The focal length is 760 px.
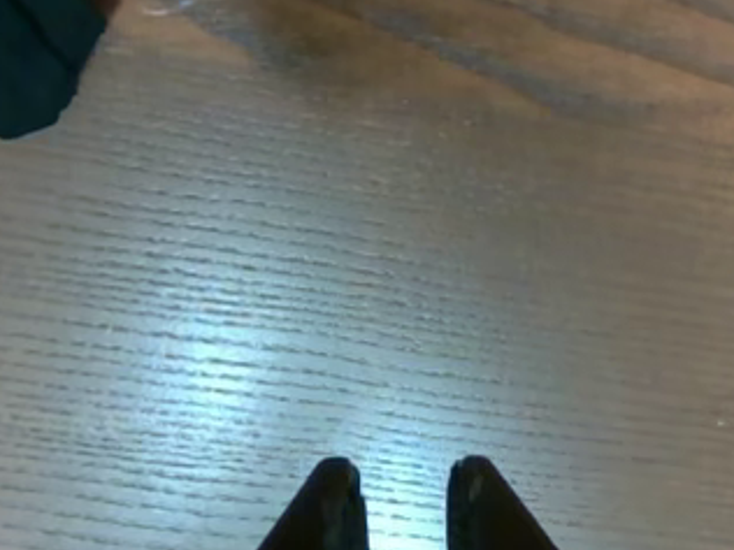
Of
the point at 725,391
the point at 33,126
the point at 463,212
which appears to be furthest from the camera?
the point at 725,391

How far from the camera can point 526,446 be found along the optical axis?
222mm

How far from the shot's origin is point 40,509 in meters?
0.220

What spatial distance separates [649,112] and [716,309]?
0.062 meters

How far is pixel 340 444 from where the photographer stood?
219 mm

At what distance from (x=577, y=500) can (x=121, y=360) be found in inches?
5.45

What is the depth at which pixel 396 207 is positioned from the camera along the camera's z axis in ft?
0.652

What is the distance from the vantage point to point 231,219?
0.647 feet

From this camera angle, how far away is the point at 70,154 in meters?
0.190

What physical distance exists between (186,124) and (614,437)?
150mm

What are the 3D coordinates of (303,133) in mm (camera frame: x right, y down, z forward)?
(-16, -36, 191)

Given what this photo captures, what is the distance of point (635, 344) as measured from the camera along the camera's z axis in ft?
0.704

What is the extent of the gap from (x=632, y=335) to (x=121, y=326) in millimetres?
141

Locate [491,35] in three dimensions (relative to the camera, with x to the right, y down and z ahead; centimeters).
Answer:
(3.2, -6.1, 18.6)

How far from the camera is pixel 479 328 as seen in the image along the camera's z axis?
0.690 ft

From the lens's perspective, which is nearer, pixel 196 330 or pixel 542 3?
pixel 542 3

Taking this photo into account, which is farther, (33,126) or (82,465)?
(82,465)

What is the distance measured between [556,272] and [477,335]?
0.028 meters

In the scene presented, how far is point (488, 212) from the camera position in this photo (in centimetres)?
20.0

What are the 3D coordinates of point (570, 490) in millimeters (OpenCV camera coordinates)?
(61, 65, 228)

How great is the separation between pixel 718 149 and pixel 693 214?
0.019 metres

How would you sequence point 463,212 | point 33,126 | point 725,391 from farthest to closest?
point 725,391 → point 463,212 → point 33,126

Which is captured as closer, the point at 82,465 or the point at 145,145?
the point at 145,145
